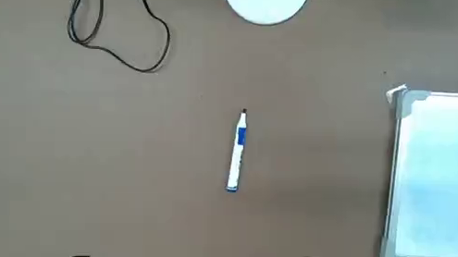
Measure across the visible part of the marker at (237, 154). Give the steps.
Physical span ≈ 13.9 cm
Edges: (231, 192), (245, 109)
Apparent span = √((245 − 231)² + (192 − 109)²) = 84 px
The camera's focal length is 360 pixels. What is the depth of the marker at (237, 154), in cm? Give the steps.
Depth = focal length × physical span ÷ apparent span = 360 × 13.9 ÷ 84 = 59.6 cm
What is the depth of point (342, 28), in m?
0.577
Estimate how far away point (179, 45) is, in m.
0.579
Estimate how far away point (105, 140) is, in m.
0.594
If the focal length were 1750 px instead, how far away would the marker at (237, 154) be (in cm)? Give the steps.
Depth = focal length × physical span ÷ apparent span = 1750 × 13.9 ÷ 84 = 289.6 cm
